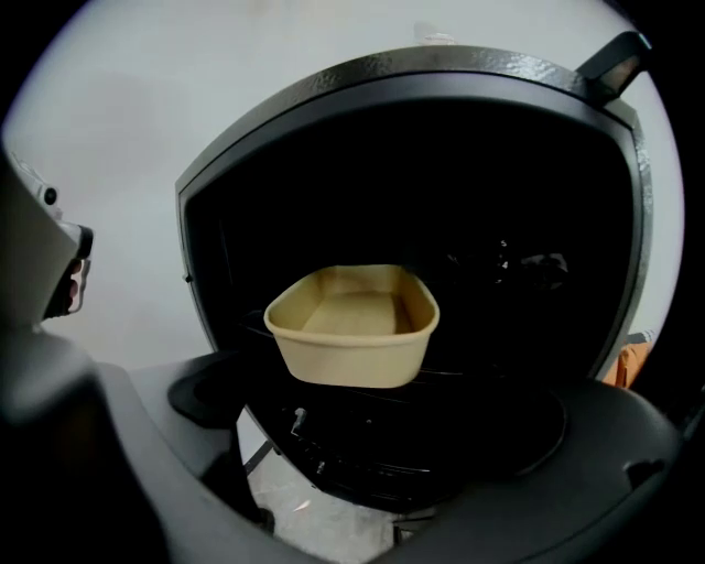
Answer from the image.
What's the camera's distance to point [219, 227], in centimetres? About 15.7 centimetres.
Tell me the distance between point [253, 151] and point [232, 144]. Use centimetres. About 2.5 centimetres.
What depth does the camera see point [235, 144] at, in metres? About 0.075 metres.
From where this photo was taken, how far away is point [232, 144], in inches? About 3.0 inches.
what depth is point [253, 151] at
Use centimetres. About 7.3 centimetres.
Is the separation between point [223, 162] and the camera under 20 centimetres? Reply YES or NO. YES.
